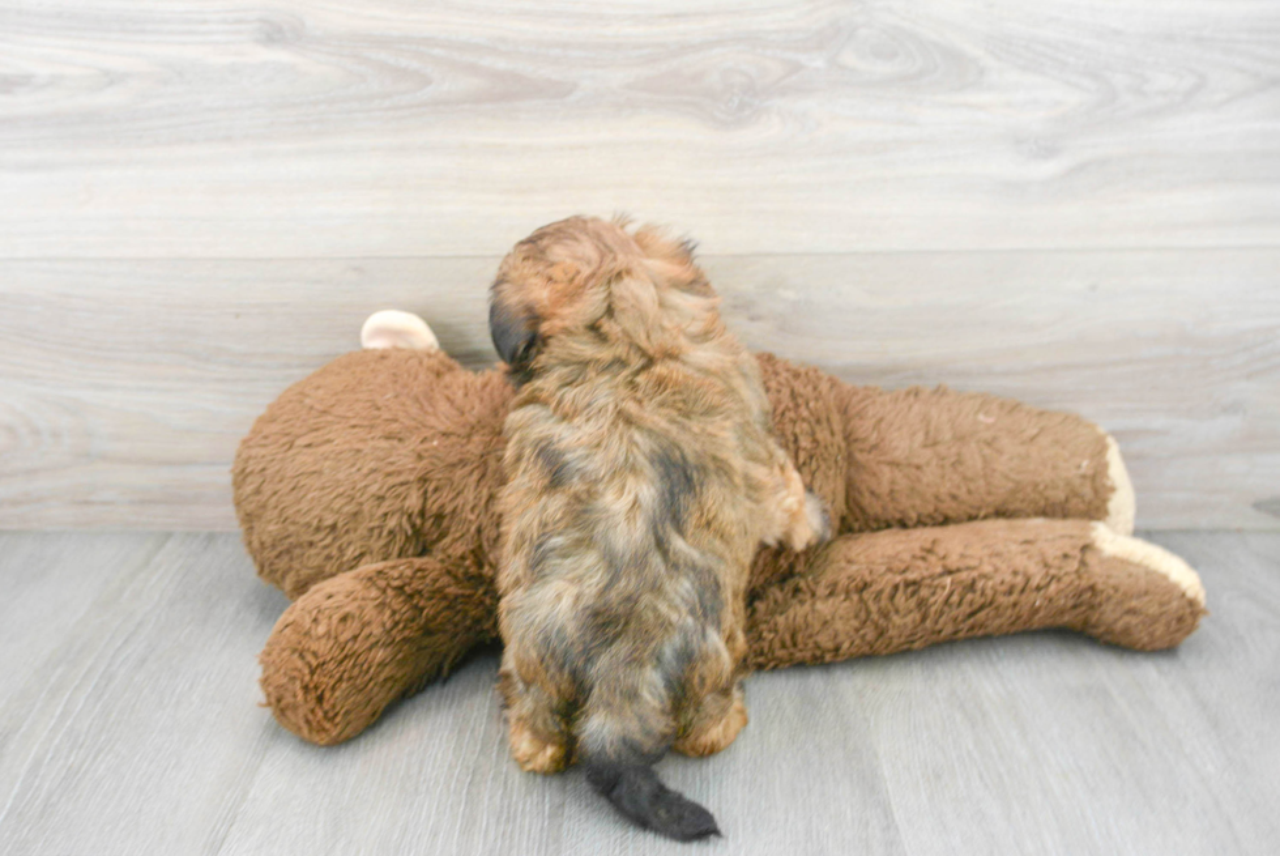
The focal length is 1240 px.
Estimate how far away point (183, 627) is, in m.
0.660
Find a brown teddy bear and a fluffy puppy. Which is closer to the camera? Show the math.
Brown teddy bear: pixel (873, 587), depth: about 61.2 cm
Fluffy puppy: pixel (631, 510), depth: about 51.3 cm
Compare the depths: 51.3 < 61.2
Answer: fluffy puppy
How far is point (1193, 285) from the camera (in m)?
0.673
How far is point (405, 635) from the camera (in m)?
0.584
